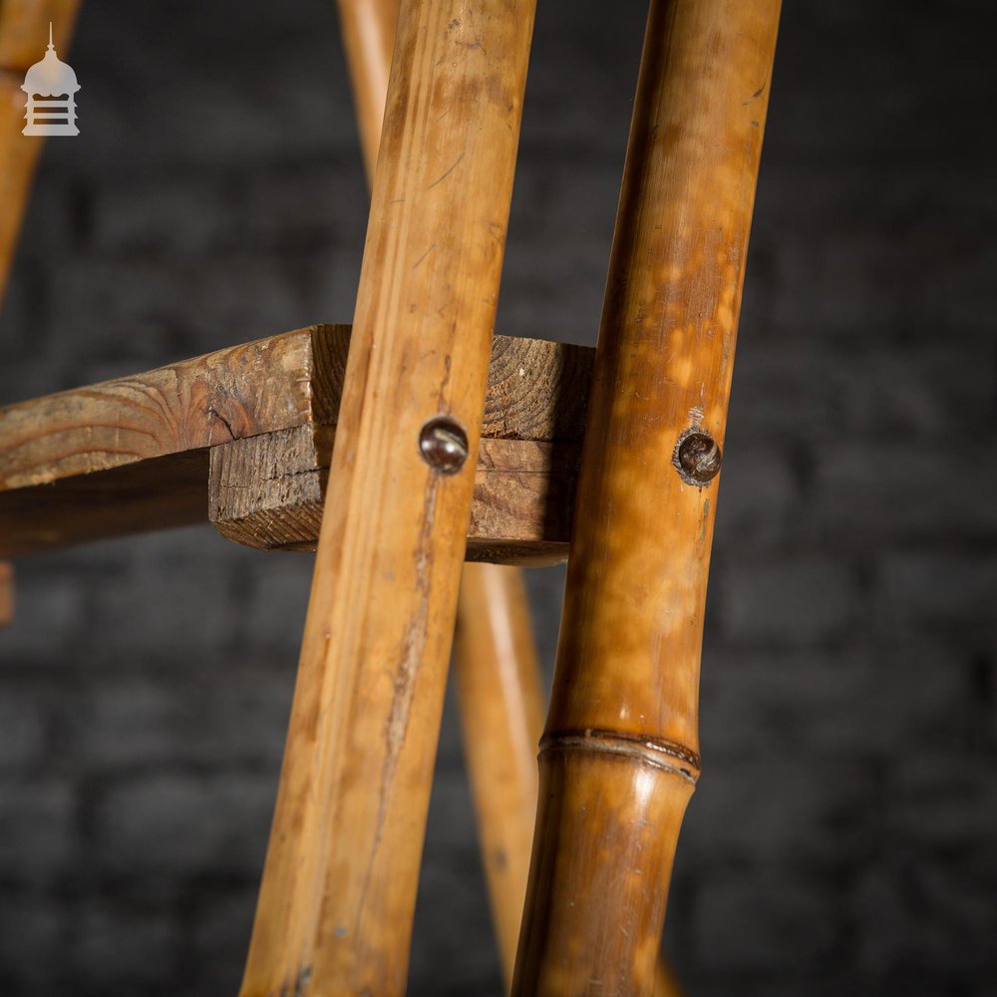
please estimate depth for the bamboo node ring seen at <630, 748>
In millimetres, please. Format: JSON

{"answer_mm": 535}

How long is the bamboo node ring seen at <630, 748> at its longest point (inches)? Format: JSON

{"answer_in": 1.6}

